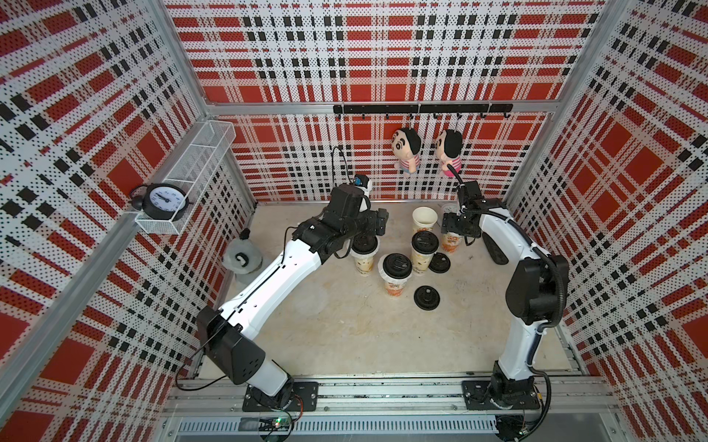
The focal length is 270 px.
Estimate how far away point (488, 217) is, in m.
0.65
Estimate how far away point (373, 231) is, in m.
0.67
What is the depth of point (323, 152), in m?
1.09
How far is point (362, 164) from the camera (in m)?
1.14
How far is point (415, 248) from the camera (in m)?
0.88
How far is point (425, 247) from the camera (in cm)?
86.2
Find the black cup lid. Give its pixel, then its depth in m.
(365, 243), 0.863 m
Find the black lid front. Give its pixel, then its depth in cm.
(427, 298), 92.6 cm
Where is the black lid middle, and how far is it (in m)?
(396, 265), 0.811 m
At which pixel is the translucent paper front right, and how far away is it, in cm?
(384, 274), 80.9 cm
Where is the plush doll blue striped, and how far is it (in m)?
(405, 148), 0.933 m
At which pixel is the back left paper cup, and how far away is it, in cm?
(423, 217), 97.7 cm
